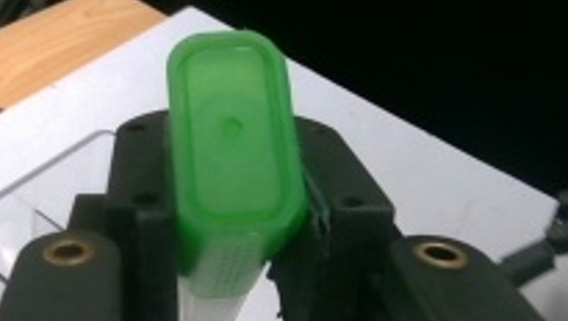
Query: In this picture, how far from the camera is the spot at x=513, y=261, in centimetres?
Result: Estimated at 34.0 cm.
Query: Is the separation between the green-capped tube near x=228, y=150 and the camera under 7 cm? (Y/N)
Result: N
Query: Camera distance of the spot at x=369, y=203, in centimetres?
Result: Around 8.9 cm.
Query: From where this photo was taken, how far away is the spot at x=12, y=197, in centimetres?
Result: Somewhere near 34.0 cm.
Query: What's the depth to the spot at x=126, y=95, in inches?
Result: Close to 17.7 in.
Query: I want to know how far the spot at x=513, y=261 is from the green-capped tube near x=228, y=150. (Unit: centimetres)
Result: Somewhere around 28.7 cm.
